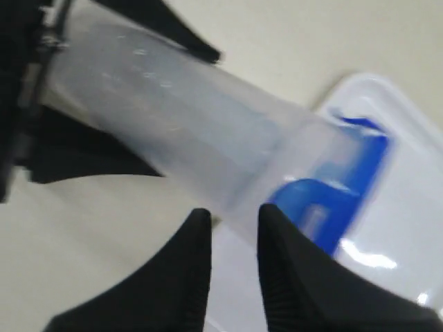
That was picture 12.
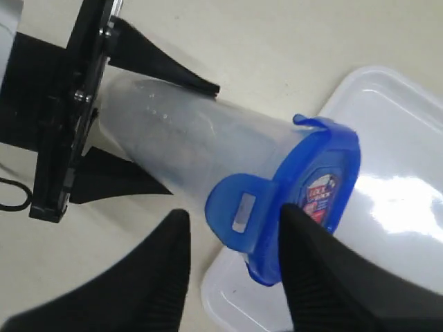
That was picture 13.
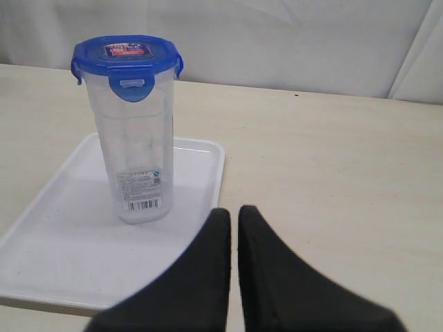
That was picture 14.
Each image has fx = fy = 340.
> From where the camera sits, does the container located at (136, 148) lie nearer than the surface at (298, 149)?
Yes.
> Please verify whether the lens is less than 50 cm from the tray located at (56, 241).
Yes.
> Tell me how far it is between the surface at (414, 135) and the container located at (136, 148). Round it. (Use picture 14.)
It comes to 47 cm.
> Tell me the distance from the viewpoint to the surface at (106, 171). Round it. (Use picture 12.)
Approximately 19 cm.
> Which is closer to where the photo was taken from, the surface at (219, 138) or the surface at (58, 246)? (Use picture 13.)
The surface at (219, 138), by the look of it.
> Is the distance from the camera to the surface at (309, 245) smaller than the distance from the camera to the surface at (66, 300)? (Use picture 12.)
Yes.
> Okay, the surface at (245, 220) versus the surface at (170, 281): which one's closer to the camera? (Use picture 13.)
The surface at (170, 281) is closer to the camera.
